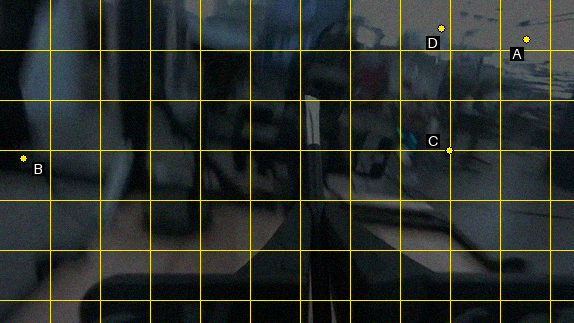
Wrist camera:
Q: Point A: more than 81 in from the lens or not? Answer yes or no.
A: Yes.
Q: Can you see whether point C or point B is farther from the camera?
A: Point C.
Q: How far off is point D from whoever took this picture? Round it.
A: ~146 in.
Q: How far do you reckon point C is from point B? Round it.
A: ~180 in.
